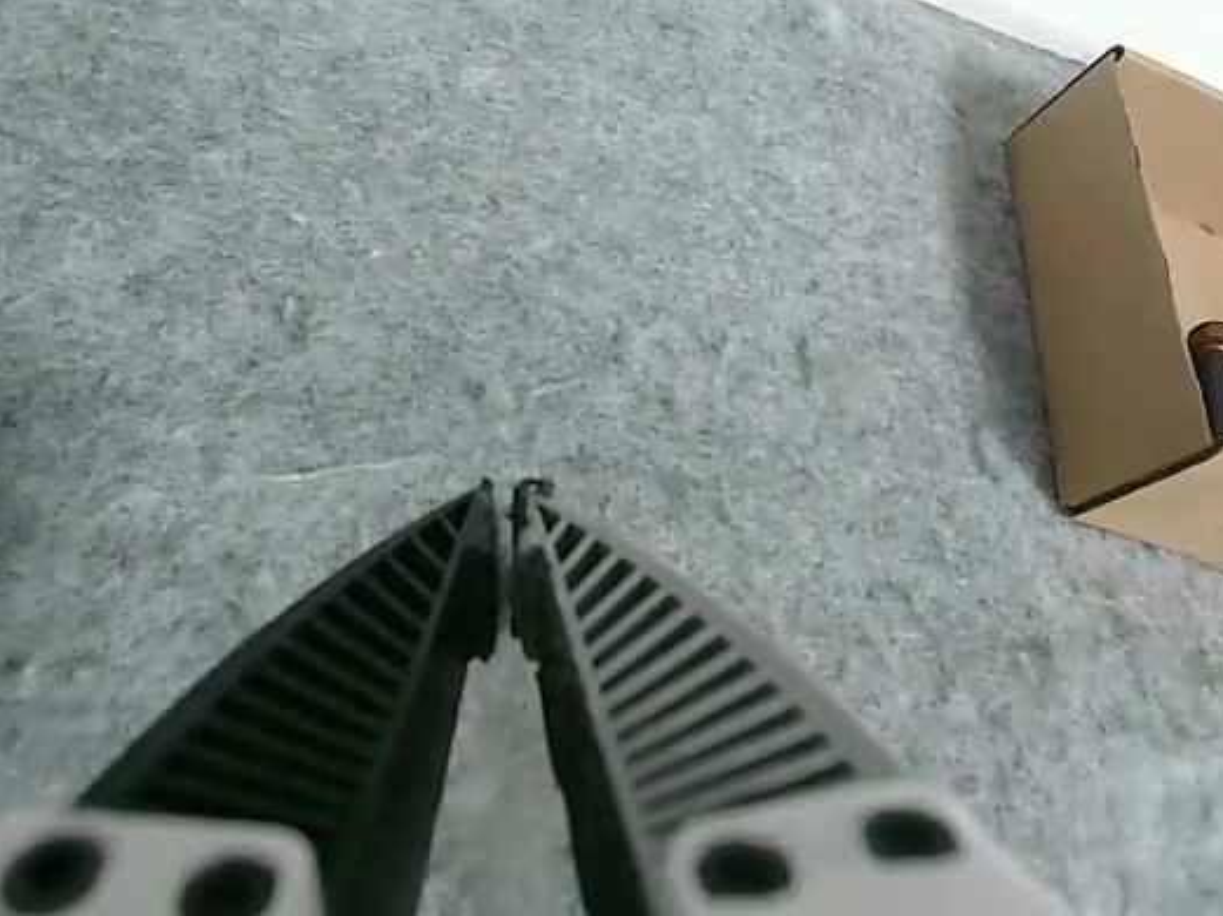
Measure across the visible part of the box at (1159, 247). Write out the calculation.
Actual size: about 15.6 cm
Edges: (1159, 64), (1159, 543)
Size in the image = 543 - 64 = 479 px
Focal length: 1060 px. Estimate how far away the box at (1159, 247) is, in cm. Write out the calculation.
Distance = focal length * actual size / size in the image = 1060 * 15.6 / 479 = 34.5 cm
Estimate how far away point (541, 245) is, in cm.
27.8
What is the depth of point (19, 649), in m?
0.188
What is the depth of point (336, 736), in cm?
8.9
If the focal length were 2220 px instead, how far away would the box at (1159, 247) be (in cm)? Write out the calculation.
Distance = focal length * actual size / size in the image = 2220 * 15.6 / 479 = 72.3 cm
